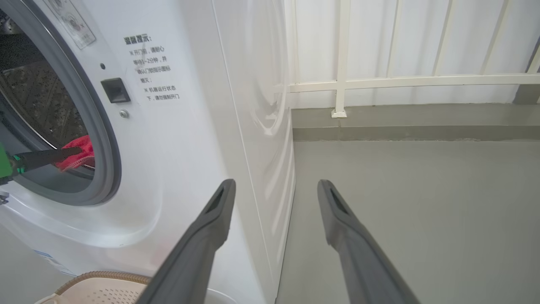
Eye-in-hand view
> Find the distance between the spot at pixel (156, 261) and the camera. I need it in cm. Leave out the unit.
33.4
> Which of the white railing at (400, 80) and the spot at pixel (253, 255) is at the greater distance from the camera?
white railing at (400, 80)
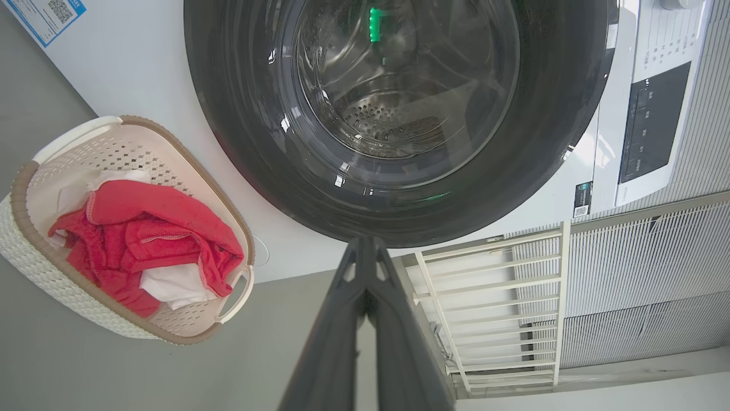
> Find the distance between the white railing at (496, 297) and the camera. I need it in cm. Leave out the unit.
181.5
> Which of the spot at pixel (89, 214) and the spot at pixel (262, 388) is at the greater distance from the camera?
spot at pixel (262, 388)
